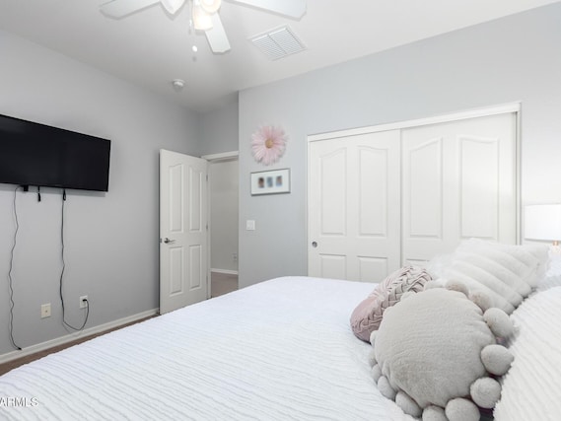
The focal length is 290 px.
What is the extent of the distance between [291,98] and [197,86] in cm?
113

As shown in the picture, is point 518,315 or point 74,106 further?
point 74,106

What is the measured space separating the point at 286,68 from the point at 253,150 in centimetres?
93

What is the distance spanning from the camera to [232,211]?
6.17 m

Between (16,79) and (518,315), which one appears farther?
(16,79)

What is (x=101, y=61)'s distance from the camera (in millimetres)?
2852

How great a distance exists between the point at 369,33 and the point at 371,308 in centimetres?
234

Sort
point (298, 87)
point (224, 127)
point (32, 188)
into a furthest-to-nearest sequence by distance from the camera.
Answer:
point (224, 127), point (298, 87), point (32, 188)

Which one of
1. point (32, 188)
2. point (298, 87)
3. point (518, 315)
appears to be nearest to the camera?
point (518, 315)

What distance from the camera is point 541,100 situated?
6.85ft

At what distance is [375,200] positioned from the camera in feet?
8.88

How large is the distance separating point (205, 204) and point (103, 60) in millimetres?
1987

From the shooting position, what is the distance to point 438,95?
2.43 metres

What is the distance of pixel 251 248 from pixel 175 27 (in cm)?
224

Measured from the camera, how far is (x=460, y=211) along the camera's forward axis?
2.37 meters

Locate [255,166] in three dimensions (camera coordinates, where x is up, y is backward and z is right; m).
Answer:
(0.51, -3.36, -0.28)

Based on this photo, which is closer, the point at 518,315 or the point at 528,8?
the point at 518,315

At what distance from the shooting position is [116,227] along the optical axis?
317cm

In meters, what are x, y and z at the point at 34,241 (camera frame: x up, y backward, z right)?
(-0.26, -2.53, -2.13)

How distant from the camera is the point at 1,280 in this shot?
235 cm

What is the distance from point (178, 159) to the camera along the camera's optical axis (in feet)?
12.2

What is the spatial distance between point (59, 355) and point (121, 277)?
2.53 metres

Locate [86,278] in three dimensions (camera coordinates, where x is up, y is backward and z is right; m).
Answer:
(-0.68, -2.90, -1.93)
